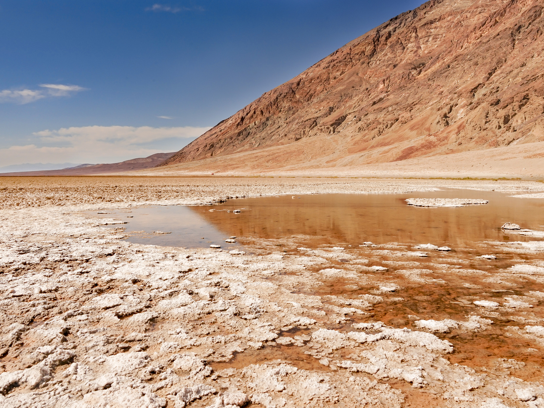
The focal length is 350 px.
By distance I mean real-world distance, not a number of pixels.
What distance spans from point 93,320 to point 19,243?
15.4 feet

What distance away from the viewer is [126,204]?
15978 millimetres

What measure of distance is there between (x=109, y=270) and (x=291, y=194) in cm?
1660

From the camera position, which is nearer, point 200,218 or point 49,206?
point 200,218

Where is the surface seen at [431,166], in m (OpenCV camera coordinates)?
(27.05, -6.36, 59.15)

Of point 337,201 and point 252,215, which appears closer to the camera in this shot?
point 252,215

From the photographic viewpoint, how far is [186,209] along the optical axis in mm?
13670

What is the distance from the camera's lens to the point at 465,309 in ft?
12.2

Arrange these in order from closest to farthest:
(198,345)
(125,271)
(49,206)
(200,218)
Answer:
1. (198,345)
2. (125,271)
3. (200,218)
4. (49,206)

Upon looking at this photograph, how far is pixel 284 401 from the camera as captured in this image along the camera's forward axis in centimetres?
232

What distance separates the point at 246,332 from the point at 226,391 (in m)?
0.89

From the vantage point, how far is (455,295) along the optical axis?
4.12 m

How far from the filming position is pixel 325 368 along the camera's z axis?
2.69 m

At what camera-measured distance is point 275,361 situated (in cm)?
278

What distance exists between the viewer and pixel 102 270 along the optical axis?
5.30 meters

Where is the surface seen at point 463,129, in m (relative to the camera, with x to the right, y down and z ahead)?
(40.41, -15.80, 73.48)

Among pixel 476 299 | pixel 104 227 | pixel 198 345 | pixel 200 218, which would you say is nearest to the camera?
pixel 198 345

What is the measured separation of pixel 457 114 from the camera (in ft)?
259

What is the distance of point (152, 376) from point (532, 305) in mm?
3912

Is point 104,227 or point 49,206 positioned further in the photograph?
point 49,206

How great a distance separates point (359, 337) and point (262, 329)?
90 cm

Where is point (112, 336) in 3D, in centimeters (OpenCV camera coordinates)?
(-147, 122, 325)

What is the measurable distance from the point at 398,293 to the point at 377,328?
1.09 m
